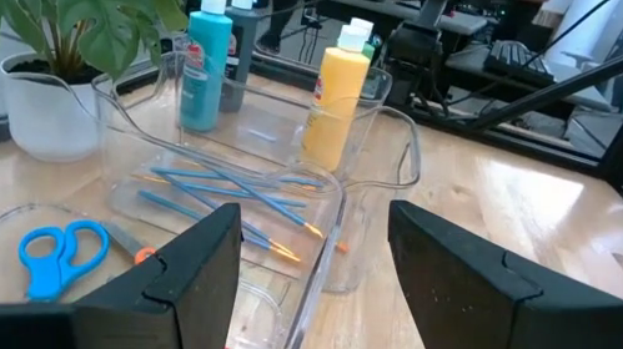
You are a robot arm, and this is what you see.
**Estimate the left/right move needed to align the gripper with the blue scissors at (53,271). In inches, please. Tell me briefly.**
Taken left-right from the claw, the blue scissors at (53,271) is located 6.0in left.

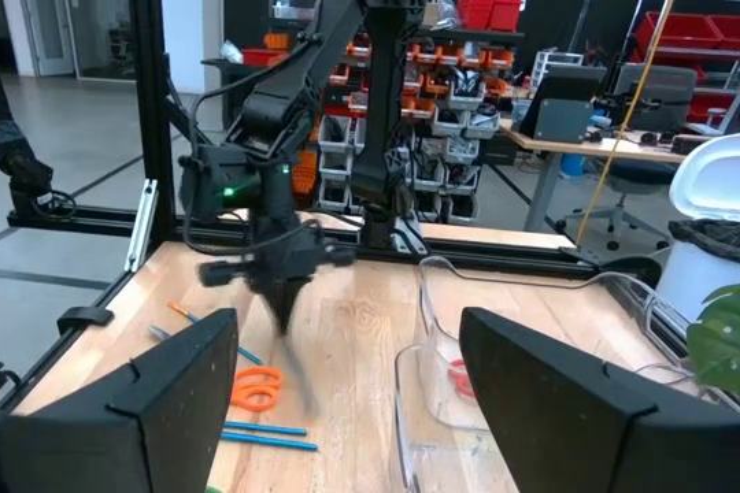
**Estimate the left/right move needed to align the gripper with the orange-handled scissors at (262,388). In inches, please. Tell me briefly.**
Taken left-right from the claw, the orange-handled scissors at (262,388) is located 2.2in left.

